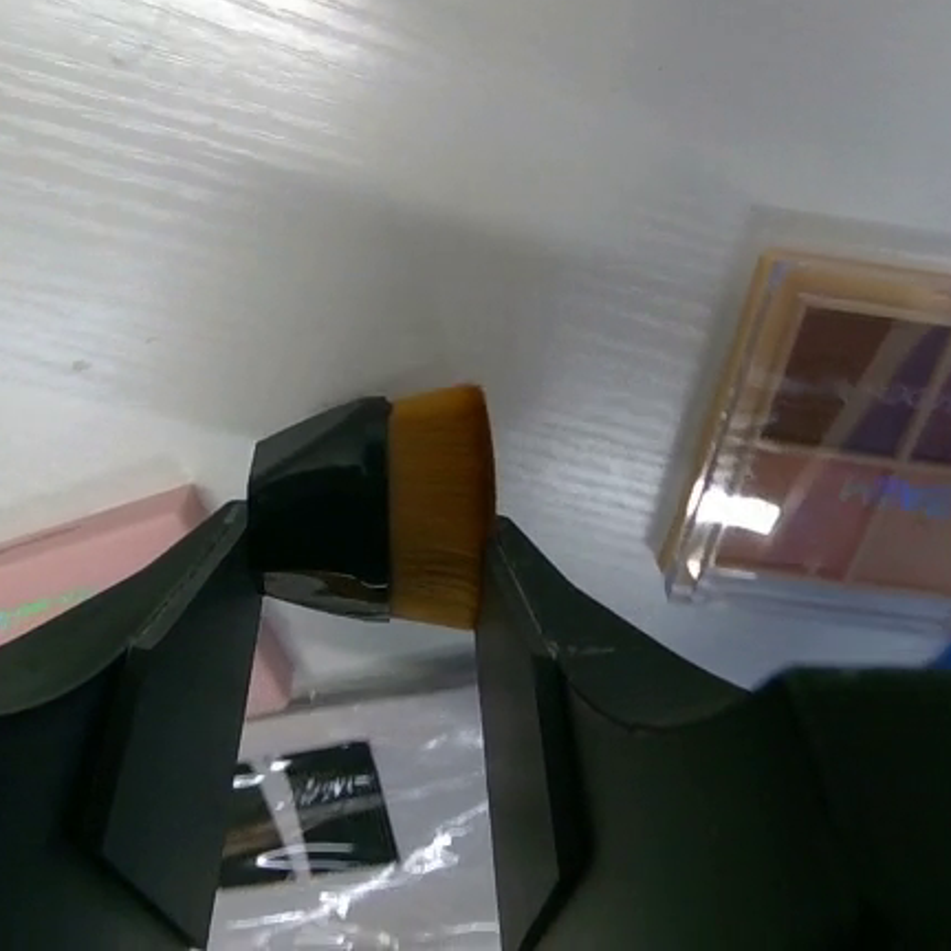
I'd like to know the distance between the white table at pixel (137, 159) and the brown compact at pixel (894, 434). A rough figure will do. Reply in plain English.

Approximately 0.14 m.

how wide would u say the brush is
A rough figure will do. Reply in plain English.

My estimate is 0.04 m.

